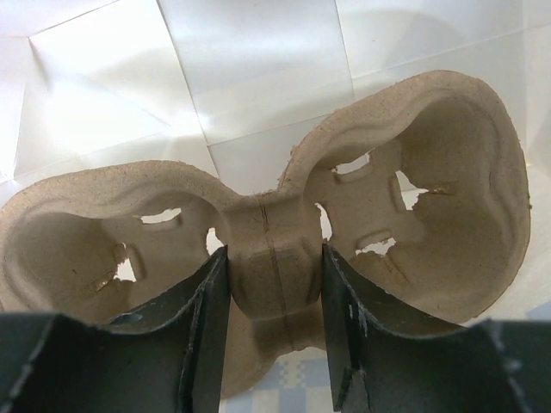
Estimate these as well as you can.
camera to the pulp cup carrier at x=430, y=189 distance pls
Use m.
0.150 metres
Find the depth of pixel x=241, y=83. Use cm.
20.1 centimetres
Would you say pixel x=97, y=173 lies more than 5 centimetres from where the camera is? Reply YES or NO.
YES
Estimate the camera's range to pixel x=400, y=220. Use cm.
15.8 centimetres
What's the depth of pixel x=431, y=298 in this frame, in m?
0.143 metres
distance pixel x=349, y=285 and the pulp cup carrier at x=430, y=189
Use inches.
3.1 inches
